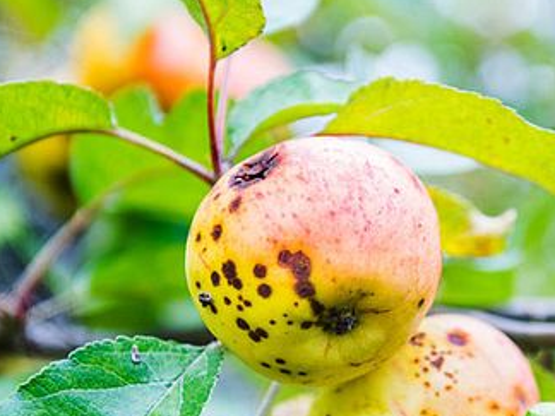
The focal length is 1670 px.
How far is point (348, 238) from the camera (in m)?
0.393
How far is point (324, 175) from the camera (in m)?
0.399
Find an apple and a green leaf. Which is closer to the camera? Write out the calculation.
Apple: pixel (316, 261), depth ≈ 39.0 cm
Green leaf: pixel (468, 132), depth ≈ 43.9 cm
Comparison: 39.0 < 43.9
Answer: apple
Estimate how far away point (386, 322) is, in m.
0.406
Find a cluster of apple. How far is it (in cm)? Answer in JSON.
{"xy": [360, 339], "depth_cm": 40.4}
